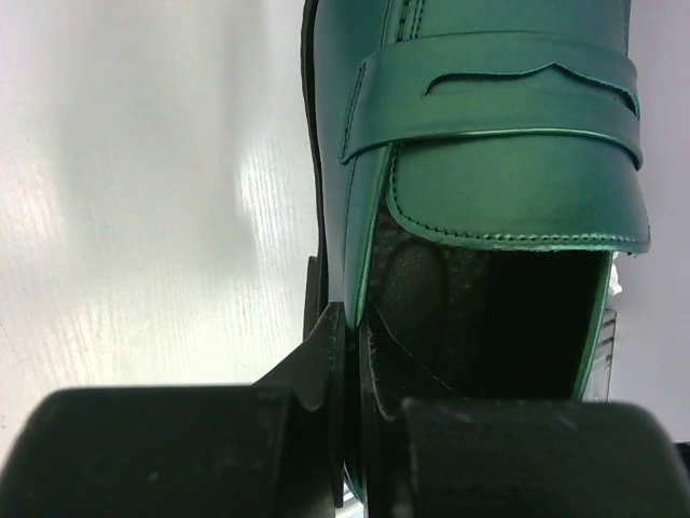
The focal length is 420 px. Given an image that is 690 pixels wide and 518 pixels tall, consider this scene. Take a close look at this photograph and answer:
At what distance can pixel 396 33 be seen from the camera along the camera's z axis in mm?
119

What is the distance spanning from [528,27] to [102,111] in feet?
0.770

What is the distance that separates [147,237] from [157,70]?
4.05 inches

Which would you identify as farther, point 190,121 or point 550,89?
point 190,121

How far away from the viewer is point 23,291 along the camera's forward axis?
0.781ft

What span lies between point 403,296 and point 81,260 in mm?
196

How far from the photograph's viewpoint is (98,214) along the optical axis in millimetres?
251

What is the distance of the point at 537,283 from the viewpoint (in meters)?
0.164

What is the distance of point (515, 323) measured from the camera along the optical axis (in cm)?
17.1

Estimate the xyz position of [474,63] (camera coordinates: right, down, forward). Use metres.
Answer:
(0.033, -0.051, 0.110)

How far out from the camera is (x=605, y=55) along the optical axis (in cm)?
11.1

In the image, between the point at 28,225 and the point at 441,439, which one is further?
the point at 28,225

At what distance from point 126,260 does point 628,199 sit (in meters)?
0.265

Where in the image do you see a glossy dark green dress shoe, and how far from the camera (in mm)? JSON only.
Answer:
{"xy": [496, 120], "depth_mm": 106}

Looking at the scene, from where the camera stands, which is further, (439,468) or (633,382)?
(633,382)

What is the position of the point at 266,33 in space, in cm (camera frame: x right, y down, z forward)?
(-5.7, -15.4, 28.5)

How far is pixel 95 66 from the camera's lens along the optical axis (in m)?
0.237

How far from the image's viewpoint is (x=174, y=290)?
0.930 feet
